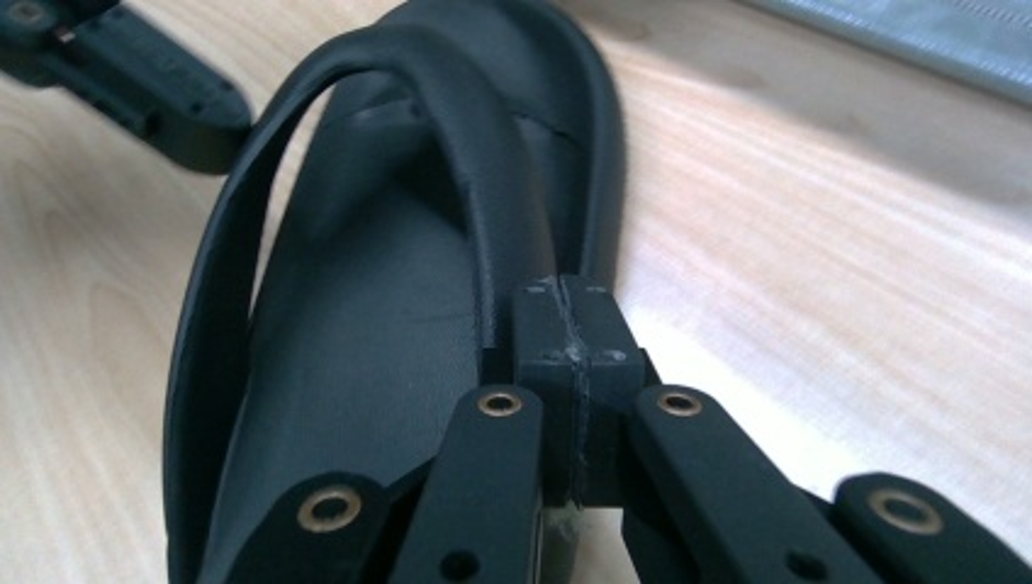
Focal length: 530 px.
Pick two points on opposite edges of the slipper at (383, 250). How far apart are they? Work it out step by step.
Actual size ≈ 19.0 cm
Opposite edges: (165, 489), (581, 35)
Size in pixels = √((581 - 165)² + (489 - 35)²) = 616 px
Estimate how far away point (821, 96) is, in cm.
17.9
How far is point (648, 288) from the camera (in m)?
0.162
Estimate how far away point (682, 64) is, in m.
0.197
